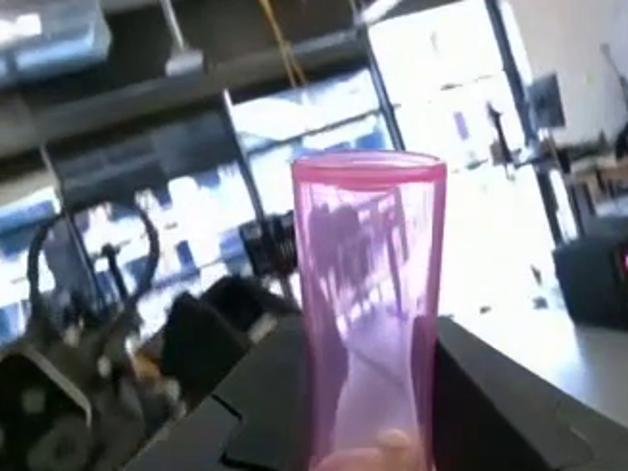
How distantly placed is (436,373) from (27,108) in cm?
466.6

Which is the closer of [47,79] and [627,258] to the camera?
[627,258]

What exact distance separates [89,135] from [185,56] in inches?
34.18

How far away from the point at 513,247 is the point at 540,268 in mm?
234

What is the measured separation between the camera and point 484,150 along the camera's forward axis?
4.598 m

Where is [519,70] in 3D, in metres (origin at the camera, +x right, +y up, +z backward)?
(1.459, 1.169, -4.426)

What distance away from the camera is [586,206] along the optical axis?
3.911 metres

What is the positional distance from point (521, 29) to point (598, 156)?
110.7 centimetres

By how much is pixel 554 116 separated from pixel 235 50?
226.0cm

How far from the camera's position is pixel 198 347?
22.4cm

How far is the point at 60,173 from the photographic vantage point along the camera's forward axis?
4.264 m

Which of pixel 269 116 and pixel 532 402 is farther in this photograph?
pixel 269 116

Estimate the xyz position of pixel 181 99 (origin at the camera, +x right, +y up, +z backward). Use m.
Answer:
(-0.932, 0.961, -4.445)

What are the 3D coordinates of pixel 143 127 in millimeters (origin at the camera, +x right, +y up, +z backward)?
(-1188, 748, -4387)

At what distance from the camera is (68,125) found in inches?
168.91

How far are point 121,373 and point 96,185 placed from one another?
14.207ft

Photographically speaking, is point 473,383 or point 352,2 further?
point 352,2

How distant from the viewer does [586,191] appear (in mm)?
3924

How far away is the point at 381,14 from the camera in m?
4.718

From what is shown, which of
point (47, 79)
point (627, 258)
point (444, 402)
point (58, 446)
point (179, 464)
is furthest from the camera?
point (47, 79)

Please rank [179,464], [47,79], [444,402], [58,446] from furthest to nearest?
[47,79]
[58,446]
[444,402]
[179,464]

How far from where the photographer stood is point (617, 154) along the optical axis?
12.662 feet

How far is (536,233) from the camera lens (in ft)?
14.309
